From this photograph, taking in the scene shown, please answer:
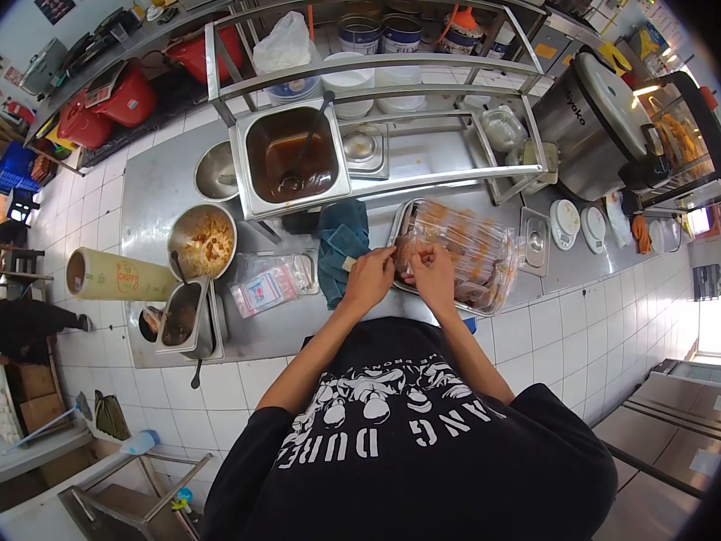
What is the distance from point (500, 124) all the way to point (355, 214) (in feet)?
1.743

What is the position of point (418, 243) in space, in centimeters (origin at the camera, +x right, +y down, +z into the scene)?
(10.7, -5.1, 50.3)

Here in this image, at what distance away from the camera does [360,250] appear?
58.3 centimetres

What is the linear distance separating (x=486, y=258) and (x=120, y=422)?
255.3cm

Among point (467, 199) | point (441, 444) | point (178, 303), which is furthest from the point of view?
point (467, 199)

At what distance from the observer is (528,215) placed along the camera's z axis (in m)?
0.674

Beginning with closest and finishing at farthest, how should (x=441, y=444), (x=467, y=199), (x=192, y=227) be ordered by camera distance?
1. (x=441, y=444)
2. (x=192, y=227)
3. (x=467, y=199)

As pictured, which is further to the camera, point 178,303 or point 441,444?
point 178,303

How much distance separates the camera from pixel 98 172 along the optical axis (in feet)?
5.074

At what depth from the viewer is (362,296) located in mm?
459

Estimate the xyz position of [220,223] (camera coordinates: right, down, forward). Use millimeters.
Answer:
(-352, -122, 630)

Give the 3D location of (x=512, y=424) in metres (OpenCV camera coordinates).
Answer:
(0.153, 0.148, 0.210)

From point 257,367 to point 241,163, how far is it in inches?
53.57

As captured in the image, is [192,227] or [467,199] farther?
[467,199]

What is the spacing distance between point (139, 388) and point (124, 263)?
1.611 metres

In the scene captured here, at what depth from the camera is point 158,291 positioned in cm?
54.1

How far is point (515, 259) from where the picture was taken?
56.2 cm

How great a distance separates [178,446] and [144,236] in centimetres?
158.2

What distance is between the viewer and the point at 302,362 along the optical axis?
0.407m

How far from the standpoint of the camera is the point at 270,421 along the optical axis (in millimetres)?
333

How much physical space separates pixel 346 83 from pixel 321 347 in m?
0.550

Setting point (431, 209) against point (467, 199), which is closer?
point (431, 209)

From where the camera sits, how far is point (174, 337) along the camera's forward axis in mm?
488
